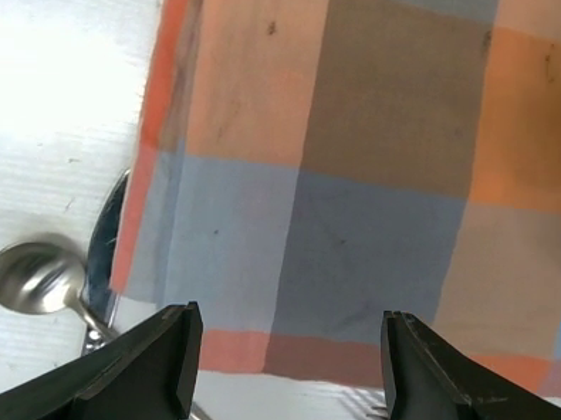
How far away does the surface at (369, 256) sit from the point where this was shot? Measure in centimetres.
Roughly 34.5 cm from the viewpoint.
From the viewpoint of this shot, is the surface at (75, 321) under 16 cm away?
No
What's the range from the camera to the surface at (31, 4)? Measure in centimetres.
About 29.7 cm from the camera.
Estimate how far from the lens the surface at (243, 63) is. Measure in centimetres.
Depth: 31.3 cm.
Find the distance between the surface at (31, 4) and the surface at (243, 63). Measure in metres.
About 0.109 m.
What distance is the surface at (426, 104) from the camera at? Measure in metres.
Around 0.333 m.
